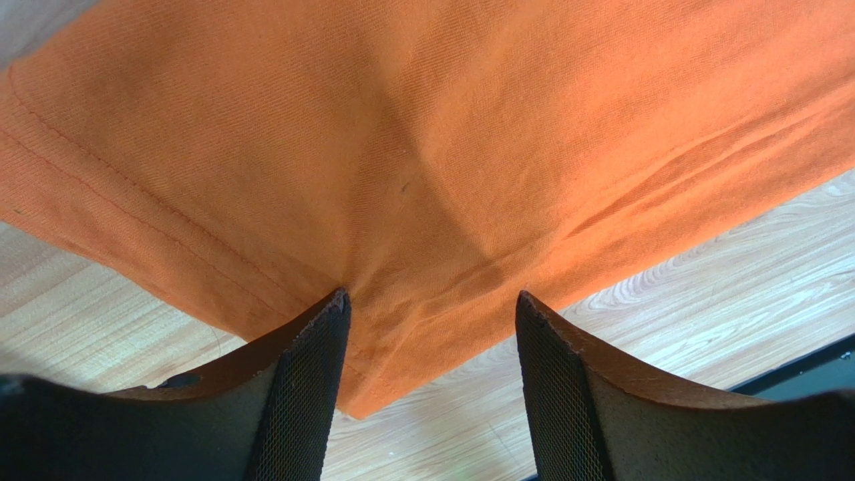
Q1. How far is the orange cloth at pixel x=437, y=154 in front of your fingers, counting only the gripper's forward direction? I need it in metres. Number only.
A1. 0.017

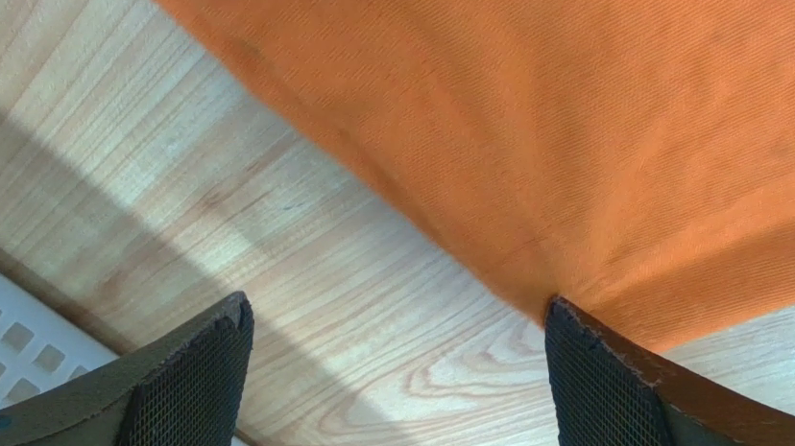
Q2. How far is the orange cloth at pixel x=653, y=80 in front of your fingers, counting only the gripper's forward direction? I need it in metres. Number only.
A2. 0.013

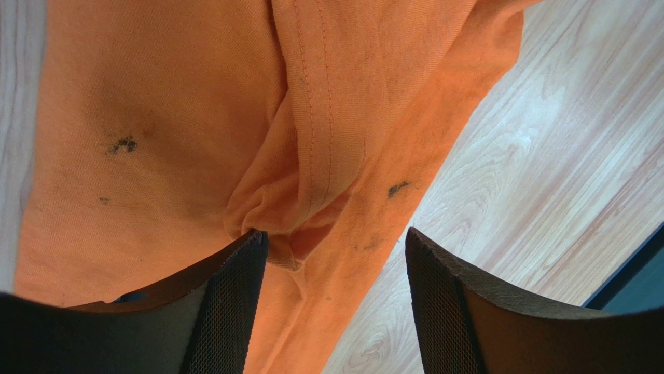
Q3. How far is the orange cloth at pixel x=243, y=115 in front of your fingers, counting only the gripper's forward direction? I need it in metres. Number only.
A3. 0.024

